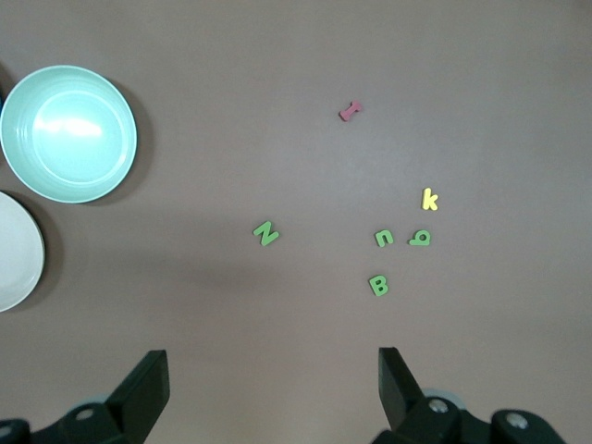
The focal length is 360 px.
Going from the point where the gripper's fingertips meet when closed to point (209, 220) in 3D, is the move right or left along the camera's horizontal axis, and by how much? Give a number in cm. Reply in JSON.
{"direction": "left", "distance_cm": 12.8}

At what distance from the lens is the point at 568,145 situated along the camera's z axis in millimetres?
558

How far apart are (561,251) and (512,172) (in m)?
0.155

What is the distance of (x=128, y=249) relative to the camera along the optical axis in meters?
0.567

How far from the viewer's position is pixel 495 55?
54.3cm

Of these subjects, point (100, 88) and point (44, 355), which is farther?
point (44, 355)

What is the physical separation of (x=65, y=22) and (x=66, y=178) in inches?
9.09

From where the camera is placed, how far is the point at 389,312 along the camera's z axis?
58.4cm

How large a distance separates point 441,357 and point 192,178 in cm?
50.0

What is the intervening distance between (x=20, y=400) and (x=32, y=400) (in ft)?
0.064

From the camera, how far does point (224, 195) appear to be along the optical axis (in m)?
0.560

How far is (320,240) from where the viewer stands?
570mm

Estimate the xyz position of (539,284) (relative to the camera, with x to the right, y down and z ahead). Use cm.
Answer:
(39.7, 10.0, 58.2)

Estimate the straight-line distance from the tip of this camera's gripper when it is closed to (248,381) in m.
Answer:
0.481

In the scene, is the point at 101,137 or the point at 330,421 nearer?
the point at 101,137

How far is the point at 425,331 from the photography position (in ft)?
1.931

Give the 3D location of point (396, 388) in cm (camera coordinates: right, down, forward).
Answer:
(3.3, 5.6, 12.0)

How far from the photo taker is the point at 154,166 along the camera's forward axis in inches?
21.81

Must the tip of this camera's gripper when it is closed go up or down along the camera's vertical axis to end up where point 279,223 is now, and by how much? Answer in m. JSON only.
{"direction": "up", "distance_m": 0.060}

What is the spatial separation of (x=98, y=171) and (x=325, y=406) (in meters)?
0.528

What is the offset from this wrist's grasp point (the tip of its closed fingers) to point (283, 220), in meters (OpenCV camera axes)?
(-0.012, -0.064, 0.402)

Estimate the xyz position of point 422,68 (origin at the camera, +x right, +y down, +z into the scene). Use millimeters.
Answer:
(190, -237, 544)

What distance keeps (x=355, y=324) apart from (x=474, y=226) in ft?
0.815

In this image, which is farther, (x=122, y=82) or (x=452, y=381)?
(x=452, y=381)

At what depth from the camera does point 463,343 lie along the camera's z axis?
1.941 ft
